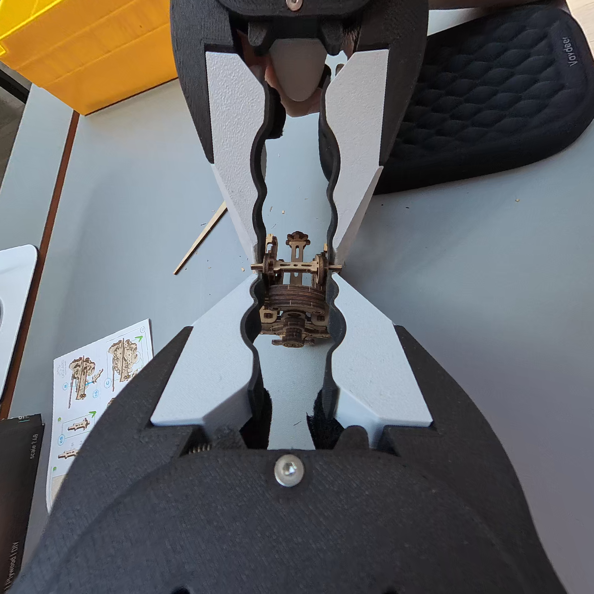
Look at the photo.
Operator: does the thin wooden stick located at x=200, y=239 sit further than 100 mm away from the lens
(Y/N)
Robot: Y
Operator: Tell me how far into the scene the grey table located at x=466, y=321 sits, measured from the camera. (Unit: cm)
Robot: Roughly 16.5 cm from the viewpoint.
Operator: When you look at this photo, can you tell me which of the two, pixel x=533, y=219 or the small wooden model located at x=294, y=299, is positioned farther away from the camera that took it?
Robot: Pixel x=533, y=219, I'd say.
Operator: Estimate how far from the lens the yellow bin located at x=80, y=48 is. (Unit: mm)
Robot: Depth: 294 mm.
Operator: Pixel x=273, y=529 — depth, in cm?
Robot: Somewhere near 4.3 cm.
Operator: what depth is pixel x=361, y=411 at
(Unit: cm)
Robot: 6.5 cm.
